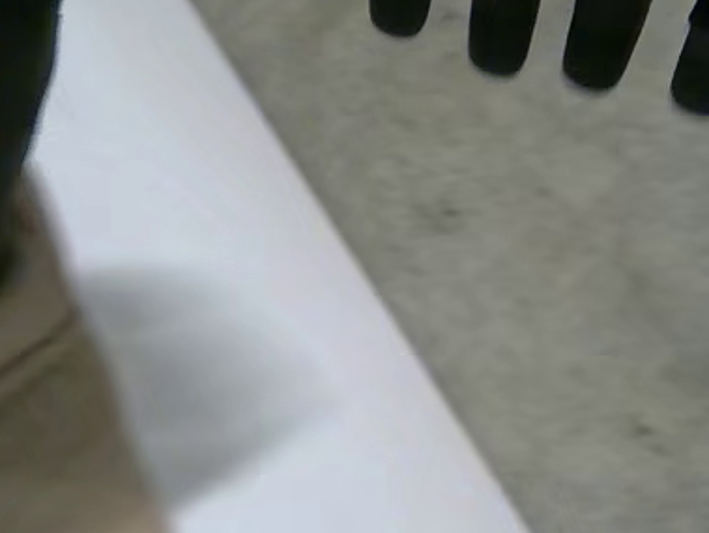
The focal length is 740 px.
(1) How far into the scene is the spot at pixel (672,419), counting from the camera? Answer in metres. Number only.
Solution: 0.488
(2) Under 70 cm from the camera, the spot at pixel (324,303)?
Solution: Yes.
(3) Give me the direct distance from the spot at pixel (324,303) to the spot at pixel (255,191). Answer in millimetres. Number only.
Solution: 80
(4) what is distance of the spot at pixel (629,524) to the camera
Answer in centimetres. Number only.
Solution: 50.0
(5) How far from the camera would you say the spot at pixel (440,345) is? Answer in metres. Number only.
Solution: 0.535
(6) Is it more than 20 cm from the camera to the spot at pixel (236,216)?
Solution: Yes.
